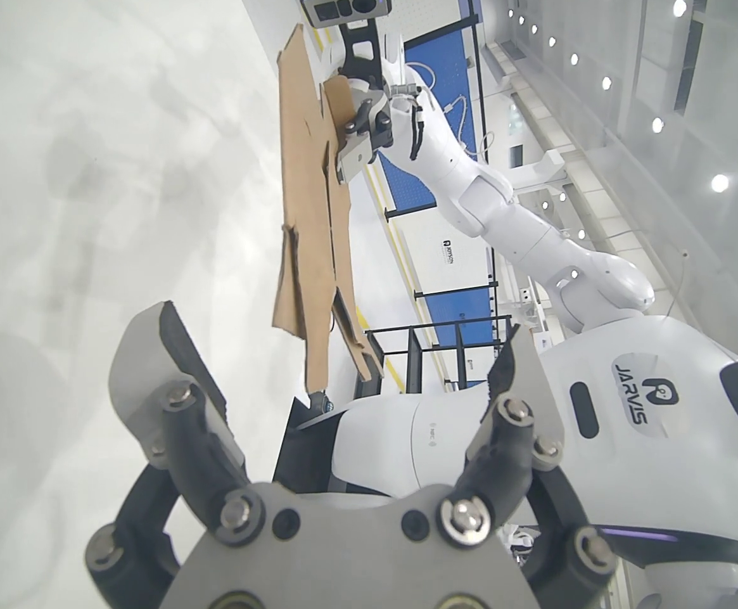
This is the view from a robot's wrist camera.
Question: What distance is there between the spot at pixel (567,258) and the spot at pixel (50,530)?
A) 0.45 m B) 0.71 m
Answer: B

Question: Need the farther of the spot at pixel (50,530) and the carton at (308,224) from the camera.
A) the carton at (308,224) B) the spot at pixel (50,530)
Answer: B

Question: How far apart are the carton at (308,224) and the spot at pixel (524,115) in real space, point to point?
A) 4.68 m B) 7.04 m
Answer: B

Question: how much further is the spot at pixel (412,387) than the spot at pixel (643,604) from the cam
A) 0.98 m B) 3.23 m C) 1.78 m D) 5.87 m
Answer: C

Question: How far into the scene is the spot at pixel (414,289), counting from the camera?
A) 2.64 m B) 4.16 m
Answer: B

